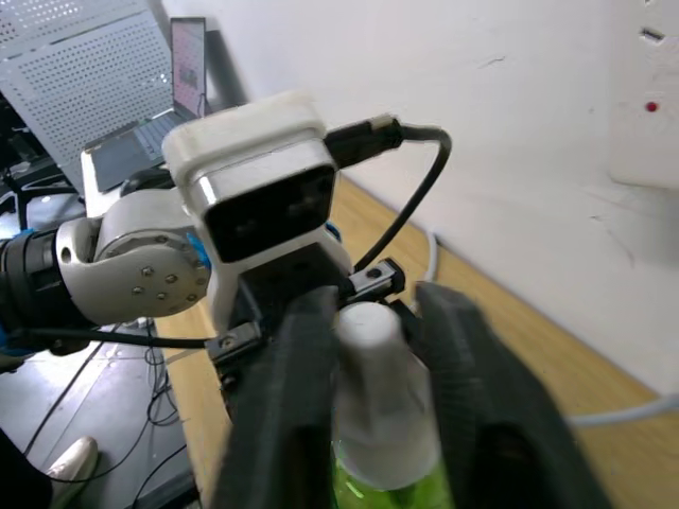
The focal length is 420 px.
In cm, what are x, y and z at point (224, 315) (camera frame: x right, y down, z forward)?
(-4.9, 2.5, 17.6)

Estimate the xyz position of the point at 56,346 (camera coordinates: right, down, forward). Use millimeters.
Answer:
(-150, 47, 217)

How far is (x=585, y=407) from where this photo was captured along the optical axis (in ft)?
0.93

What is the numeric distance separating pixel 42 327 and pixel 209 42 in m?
0.81

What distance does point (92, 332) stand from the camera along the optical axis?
21.3 centimetres

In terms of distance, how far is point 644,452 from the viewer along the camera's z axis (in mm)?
256

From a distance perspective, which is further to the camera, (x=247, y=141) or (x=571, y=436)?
(x=247, y=141)

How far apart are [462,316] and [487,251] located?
1.014 ft

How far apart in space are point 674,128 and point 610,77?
1.18 inches

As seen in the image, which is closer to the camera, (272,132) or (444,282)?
(272,132)

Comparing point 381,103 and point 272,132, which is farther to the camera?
point 381,103

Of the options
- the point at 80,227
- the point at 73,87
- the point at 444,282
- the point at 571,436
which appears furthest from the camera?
the point at 73,87

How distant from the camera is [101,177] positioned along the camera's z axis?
873mm

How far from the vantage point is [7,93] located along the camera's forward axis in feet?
3.39

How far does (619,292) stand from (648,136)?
13.9cm

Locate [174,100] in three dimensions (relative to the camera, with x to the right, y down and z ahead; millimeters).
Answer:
(-402, -381, 999)

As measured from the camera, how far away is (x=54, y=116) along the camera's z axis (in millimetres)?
1093

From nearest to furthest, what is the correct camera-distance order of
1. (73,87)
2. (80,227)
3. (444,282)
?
(80,227) → (444,282) → (73,87)

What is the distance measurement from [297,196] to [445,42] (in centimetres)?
23.0

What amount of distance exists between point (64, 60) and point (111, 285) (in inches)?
44.84

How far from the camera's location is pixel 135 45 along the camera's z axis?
108.0 centimetres

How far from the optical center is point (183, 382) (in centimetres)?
38.6

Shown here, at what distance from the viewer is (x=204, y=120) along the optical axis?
4.85 inches
